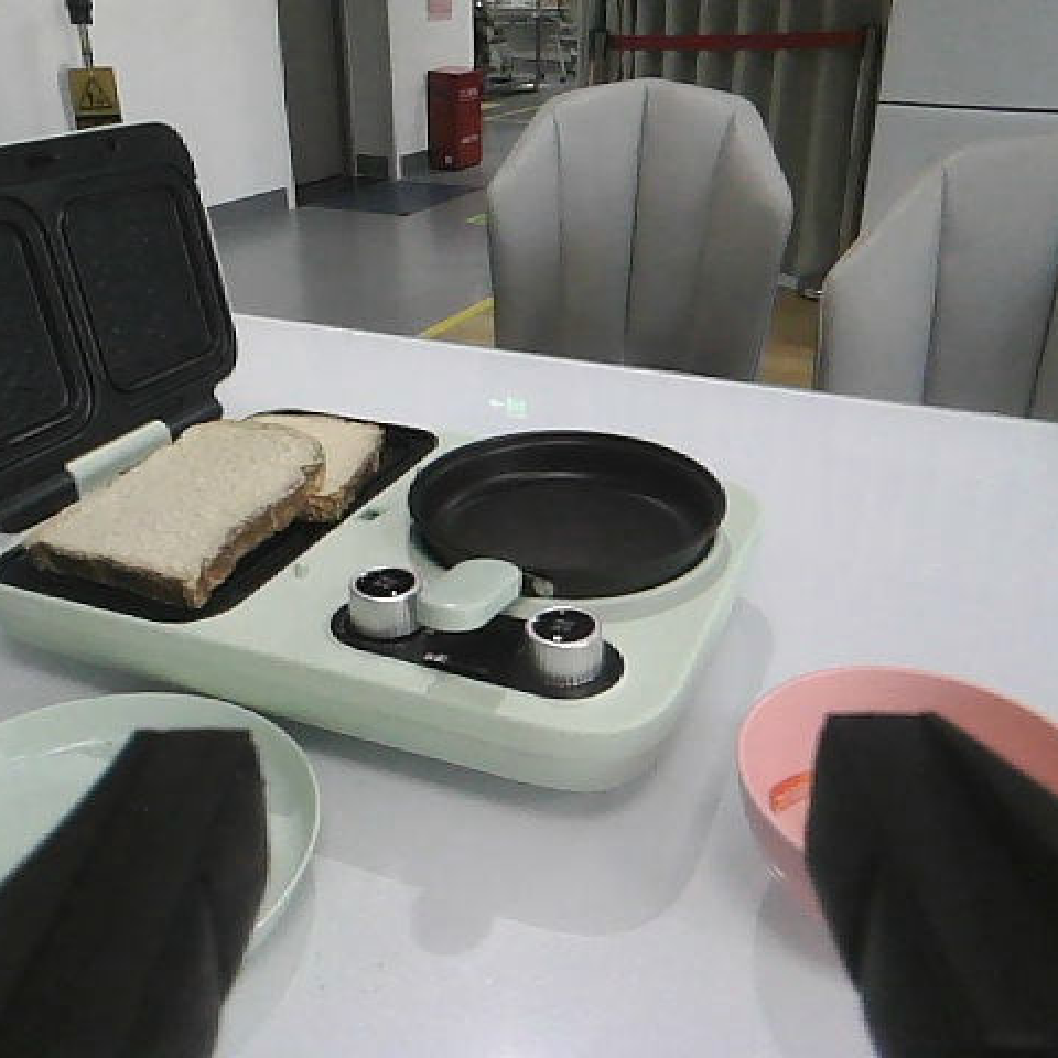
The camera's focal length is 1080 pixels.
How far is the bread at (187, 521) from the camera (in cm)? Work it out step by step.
Physical size: about 13.4 cm
Edge pixels: (96, 581), (314, 440)
Size in pixels = sqrt((314 - 96)^2 + (581 - 440)^2) = 260 px
Depth = focal length * physical size / size in pixels = 1080 * 13.4 / 260 = 55.7 cm
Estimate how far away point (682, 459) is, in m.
0.603
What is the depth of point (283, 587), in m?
0.514
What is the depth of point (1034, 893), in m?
0.077
